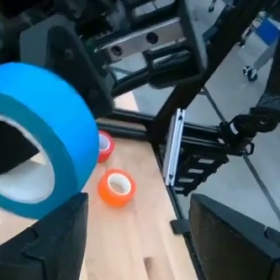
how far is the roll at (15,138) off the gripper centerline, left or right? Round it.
About 2 in to the left.
